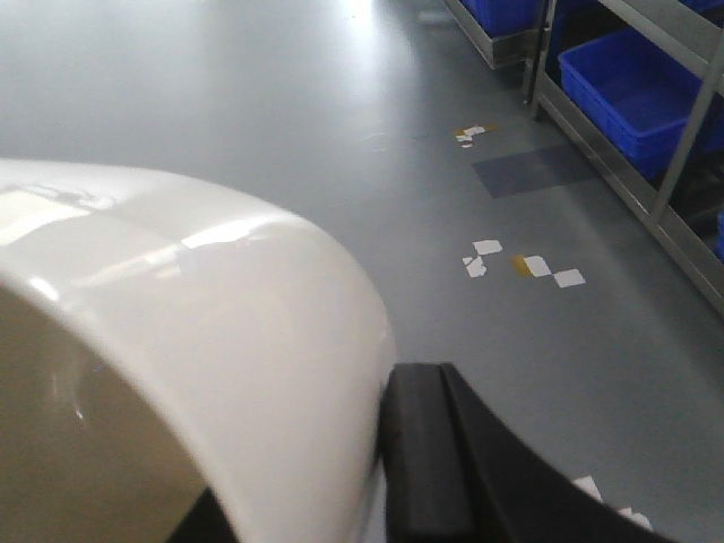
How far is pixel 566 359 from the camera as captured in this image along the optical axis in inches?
47.37

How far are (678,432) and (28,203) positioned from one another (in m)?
1.24

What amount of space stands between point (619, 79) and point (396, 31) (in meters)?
1.04

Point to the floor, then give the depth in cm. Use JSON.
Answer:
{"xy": [284, 113], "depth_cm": 197.3}

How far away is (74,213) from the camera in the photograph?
9.2 centimetres

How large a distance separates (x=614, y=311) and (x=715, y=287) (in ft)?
0.67

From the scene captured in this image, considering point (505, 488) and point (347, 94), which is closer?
point (505, 488)

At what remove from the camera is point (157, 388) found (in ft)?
0.24

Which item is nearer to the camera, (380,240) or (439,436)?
(439,436)

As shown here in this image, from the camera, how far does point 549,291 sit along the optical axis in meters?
1.33

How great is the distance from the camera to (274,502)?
3.14 inches

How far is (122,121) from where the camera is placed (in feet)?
6.67

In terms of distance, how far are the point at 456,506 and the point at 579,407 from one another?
45.75 inches

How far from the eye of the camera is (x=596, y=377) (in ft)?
3.83

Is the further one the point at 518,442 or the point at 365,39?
the point at 365,39

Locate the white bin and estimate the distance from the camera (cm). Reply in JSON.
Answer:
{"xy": [227, 341], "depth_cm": 8.8}

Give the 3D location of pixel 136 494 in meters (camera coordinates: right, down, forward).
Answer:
(-0.069, 0.075, 0.172)

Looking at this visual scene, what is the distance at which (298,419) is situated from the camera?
9.0 cm

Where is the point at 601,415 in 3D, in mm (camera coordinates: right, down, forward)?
(477, 327, 1110)
